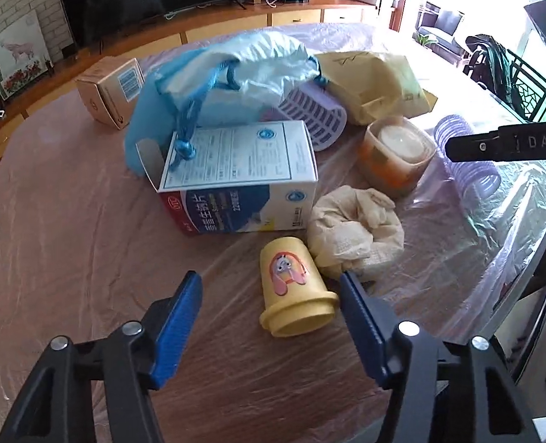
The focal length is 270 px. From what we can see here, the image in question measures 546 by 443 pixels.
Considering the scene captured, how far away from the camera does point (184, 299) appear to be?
92mm

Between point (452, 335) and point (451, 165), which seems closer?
point (452, 335)

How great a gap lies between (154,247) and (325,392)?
124 mm

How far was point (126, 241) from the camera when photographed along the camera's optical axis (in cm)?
14.8

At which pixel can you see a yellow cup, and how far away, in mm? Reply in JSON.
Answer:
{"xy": [293, 286], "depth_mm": 105}

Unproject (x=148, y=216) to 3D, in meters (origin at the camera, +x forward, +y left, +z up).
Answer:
(0.157, 0.081, 0.003)

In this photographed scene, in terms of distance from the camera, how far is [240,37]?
0.326ft

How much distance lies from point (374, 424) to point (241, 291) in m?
0.102

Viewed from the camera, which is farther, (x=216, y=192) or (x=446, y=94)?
(x=446, y=94)

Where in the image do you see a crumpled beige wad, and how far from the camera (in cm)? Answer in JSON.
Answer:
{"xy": [355, 234], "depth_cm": 12.3}

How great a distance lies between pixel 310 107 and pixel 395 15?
8.777 feet

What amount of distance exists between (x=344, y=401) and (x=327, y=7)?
216.8 centimetres

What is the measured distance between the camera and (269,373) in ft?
0.372

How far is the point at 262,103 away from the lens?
0.393 ft

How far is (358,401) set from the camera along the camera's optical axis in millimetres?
105

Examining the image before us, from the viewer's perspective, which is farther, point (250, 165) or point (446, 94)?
point (446, 94)

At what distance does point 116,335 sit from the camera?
0.065m

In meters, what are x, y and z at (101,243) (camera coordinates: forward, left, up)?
(0.146, 0.112, -0.015)

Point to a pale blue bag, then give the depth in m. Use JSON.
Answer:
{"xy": [220, 80], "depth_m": 0.097}

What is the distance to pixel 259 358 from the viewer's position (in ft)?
0.384
